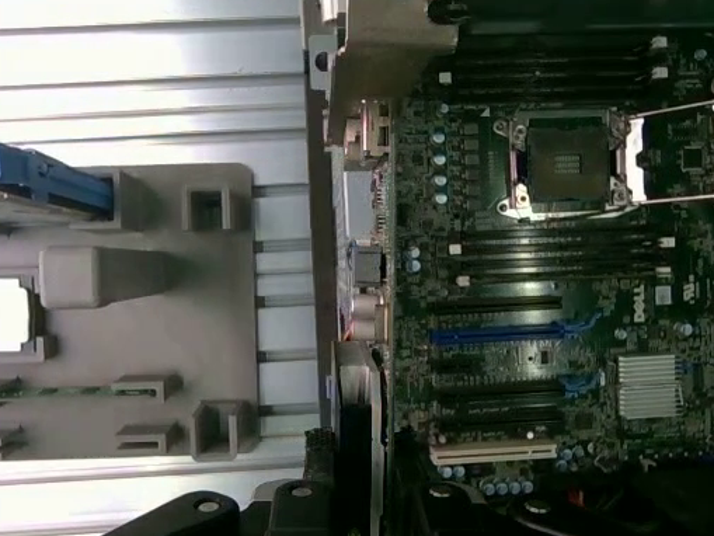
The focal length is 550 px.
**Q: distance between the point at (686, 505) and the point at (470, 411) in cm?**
13.7 centimetres.

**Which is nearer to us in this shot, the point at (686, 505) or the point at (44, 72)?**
The point at (686, 505).

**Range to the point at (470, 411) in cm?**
39.0 centimetres.

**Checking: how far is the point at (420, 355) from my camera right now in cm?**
38.8 centimetres.

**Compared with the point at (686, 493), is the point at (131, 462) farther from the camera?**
Yes.

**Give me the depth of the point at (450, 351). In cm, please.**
38.9 centimetres.

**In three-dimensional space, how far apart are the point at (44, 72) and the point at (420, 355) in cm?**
33.7 centimetres.

